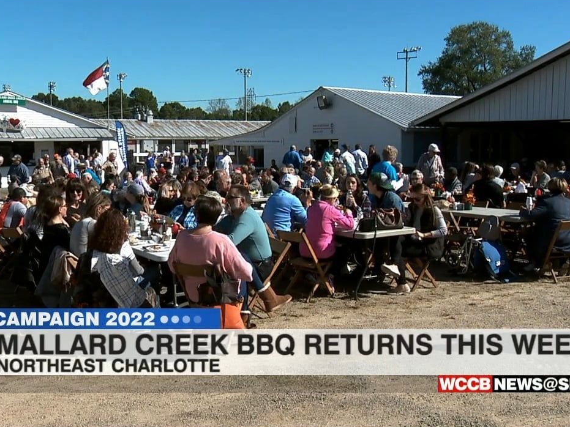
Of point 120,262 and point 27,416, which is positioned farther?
point 120,262

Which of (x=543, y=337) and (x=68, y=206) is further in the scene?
(x=68, y=206)

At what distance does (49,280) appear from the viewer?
5.93 meters

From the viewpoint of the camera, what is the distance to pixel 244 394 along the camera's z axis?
423 centimetres

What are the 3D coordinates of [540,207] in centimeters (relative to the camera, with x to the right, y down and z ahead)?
(291, -7, 743)

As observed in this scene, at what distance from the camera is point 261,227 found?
6080 mm

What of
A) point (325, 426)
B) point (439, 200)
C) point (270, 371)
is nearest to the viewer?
point (325, 426)

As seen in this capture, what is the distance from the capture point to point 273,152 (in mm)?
31771

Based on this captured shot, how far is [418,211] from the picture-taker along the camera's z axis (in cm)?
718

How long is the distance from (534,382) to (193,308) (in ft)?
8.17

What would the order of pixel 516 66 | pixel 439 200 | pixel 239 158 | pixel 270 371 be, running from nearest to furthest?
pixel 270 371 → pixel 439 200 → pixel 239 158 → pixel 516 66

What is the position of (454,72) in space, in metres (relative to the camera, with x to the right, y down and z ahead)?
(15.72, -13.08, 60.48)

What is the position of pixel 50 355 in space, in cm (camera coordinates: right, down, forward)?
(-170, 103, 470)

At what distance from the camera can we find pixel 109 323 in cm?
497

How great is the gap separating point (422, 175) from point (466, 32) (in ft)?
175

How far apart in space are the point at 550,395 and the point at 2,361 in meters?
3.80

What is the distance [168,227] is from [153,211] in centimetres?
160

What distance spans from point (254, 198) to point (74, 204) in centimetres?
385

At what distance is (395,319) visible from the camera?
6.06 metres

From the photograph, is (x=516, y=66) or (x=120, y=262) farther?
(x=516, y=66)

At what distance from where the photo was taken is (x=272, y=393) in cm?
423

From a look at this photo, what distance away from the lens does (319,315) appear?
20.5 ft

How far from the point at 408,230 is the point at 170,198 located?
3220mm
